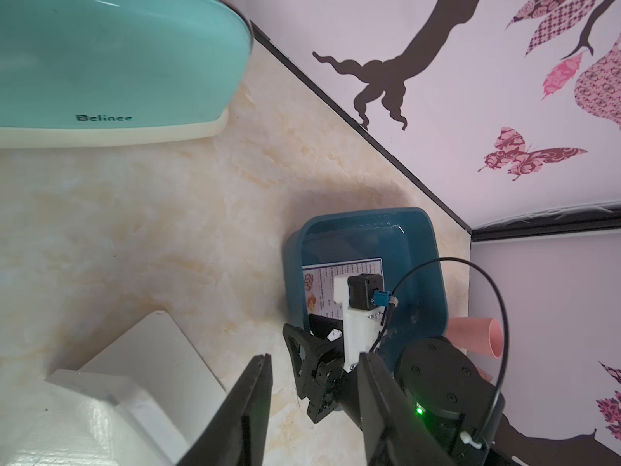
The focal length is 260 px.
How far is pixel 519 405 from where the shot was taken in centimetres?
66.2

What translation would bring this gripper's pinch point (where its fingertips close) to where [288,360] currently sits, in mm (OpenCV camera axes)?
(-34, 131, 300)

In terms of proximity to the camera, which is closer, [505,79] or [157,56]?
[157,56]

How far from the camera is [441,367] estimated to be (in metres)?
0.212

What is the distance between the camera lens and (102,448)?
265 mm

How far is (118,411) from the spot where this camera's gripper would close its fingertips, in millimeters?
93

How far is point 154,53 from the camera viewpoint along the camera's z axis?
19.0 cm

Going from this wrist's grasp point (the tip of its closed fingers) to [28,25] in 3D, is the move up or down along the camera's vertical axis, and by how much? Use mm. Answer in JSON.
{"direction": "up", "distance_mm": 158}

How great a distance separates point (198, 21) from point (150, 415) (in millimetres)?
227

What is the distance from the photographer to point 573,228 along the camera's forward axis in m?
0.676

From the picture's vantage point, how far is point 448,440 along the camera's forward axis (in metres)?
0.195

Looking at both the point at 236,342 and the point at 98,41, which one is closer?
the point at 98,41

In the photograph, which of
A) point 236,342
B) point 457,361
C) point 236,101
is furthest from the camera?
point 236,101

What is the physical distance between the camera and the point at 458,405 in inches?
7.41

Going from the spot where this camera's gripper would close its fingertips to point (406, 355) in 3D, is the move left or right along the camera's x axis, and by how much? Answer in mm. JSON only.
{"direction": "right", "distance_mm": 79}

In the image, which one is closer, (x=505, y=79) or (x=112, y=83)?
(x=112, y=83)

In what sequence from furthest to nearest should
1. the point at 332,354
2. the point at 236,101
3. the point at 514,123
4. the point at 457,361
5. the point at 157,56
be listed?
1. the point at 514,123
2. the point at 236,101
3. the point at 332,354
4. the point at 457,361
5. the point at 157,56

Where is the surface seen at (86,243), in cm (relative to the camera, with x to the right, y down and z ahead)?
(-23.3, 1.0, 27.3)

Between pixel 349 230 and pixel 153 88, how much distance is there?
14.04 inches

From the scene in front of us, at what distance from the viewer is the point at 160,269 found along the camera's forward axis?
1.018 ft

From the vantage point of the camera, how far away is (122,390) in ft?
0.408

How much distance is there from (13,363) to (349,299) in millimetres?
311

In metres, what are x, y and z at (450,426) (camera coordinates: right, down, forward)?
(0.101, 0.130, 0.191)

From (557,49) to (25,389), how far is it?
2.466ft

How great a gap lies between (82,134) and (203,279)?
189mm

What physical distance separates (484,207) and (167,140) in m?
0.836

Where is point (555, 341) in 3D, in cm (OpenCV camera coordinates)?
(60.7, 25.2, 64.8)
